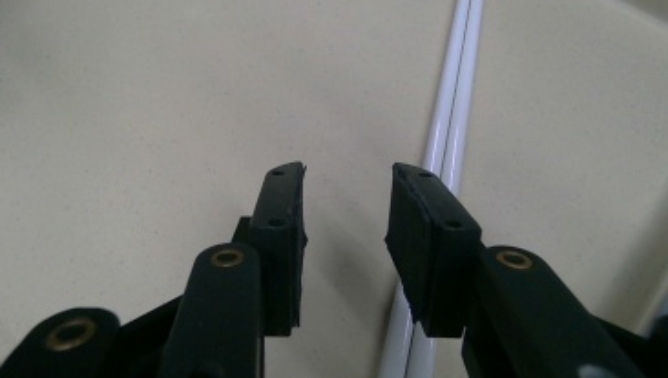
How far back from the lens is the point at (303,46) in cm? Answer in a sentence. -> The picture puts the point at (303,46) at a depth of 20.6 cm.
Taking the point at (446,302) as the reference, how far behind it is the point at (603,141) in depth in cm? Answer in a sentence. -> With the point at (446,302) set to zero depth, the point at (603,141) sits at 11.4 cm.
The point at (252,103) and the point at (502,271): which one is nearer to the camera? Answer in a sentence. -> Checking the point at (252,103) against the point at (502,271), the one with less depth is the point at (502,271).
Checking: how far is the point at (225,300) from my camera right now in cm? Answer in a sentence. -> The estimated depth of the point at (225,300) from the camera is 6.3 cm.
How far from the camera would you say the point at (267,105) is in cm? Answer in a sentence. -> The depth of the point at (267,105) is 19.6 cm.
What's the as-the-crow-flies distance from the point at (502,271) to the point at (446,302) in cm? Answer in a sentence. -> The point at (446,302) lies at a distance from the point at (502,271) of about 1.5 cm.
